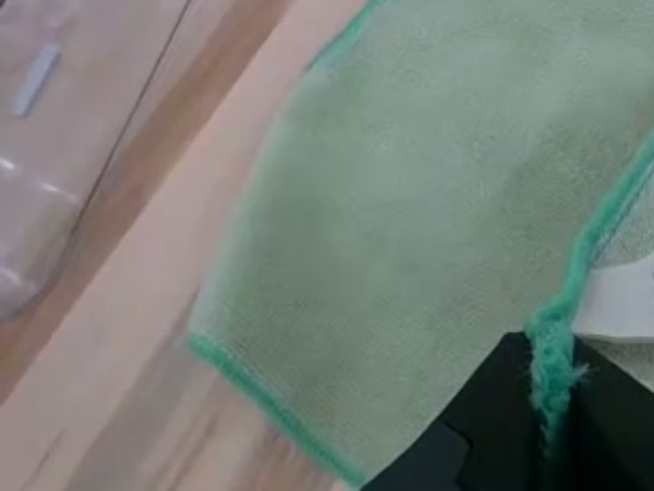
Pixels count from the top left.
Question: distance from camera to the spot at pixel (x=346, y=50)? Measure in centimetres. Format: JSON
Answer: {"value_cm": 30.7}

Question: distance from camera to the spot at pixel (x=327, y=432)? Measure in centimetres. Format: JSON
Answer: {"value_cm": 24.2}

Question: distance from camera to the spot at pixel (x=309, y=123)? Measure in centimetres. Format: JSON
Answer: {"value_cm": 29.7}

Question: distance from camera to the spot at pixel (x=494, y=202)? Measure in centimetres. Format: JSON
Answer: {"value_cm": 25.5}

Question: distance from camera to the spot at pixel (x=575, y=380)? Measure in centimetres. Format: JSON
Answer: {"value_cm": 8.1}

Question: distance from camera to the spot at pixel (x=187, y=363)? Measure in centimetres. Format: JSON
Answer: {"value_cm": 27.0}

